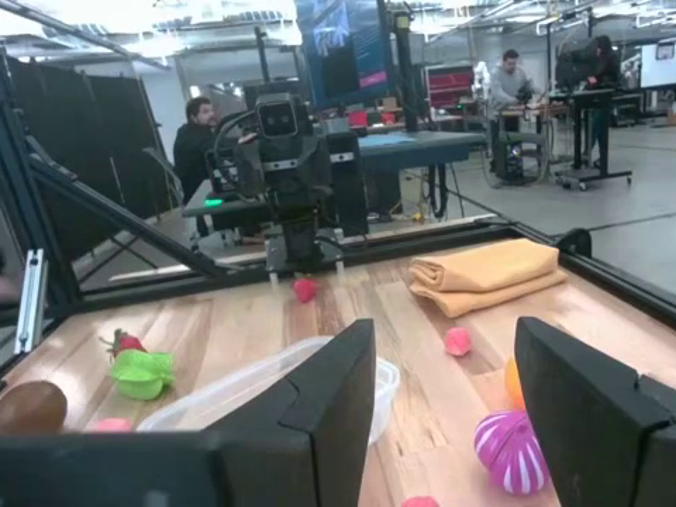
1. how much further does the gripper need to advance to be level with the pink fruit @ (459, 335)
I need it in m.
0.318
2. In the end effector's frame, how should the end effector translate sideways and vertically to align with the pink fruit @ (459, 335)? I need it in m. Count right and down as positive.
(0.047, 0.187)
